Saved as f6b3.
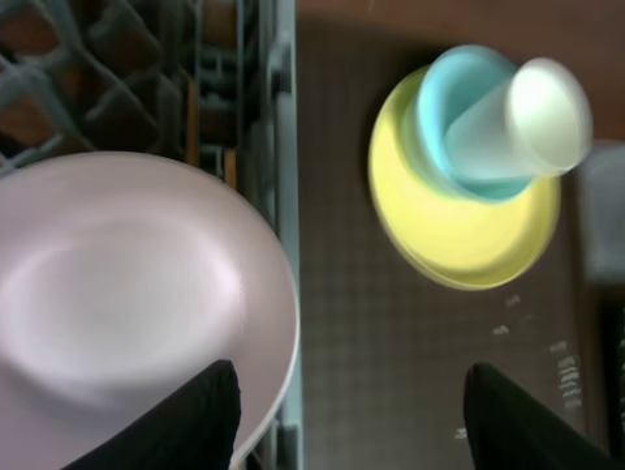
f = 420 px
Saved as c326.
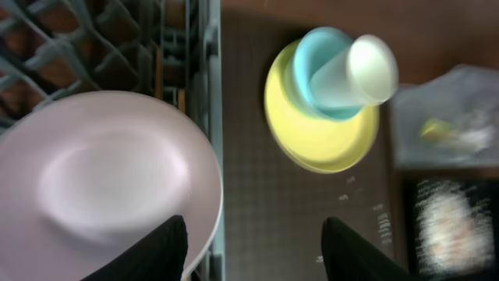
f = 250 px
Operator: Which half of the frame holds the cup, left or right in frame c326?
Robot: Right.
